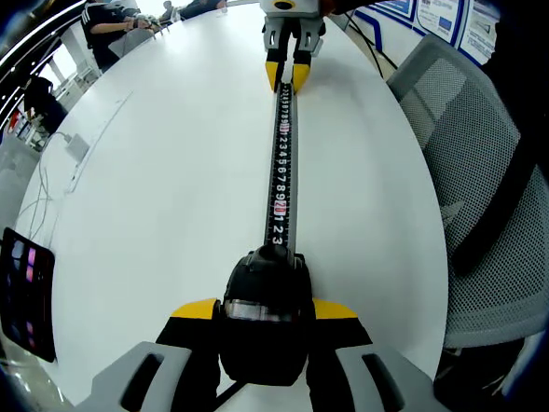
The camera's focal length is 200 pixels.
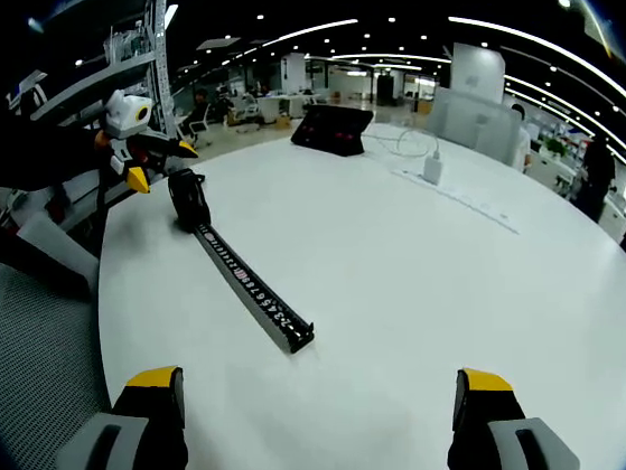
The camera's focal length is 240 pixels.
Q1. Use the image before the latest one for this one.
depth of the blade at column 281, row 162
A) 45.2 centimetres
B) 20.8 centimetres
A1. B

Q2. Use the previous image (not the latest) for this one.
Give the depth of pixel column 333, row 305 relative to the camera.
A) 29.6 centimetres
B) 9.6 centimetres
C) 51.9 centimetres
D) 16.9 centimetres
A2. B

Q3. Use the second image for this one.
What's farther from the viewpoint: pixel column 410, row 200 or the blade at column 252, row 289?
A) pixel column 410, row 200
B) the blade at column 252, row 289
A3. A

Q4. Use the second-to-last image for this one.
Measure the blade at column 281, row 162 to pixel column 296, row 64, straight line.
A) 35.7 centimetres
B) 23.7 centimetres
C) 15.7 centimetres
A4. C

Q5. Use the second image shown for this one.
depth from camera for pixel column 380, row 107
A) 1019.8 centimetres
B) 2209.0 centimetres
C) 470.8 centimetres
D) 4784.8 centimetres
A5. C

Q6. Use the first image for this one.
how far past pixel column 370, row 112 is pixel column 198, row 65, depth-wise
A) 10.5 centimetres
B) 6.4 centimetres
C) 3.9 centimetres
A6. A

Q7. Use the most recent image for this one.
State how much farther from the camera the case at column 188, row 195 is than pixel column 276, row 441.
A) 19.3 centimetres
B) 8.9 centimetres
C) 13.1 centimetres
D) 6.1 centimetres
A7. A

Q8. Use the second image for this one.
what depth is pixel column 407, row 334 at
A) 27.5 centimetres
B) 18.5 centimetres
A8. B

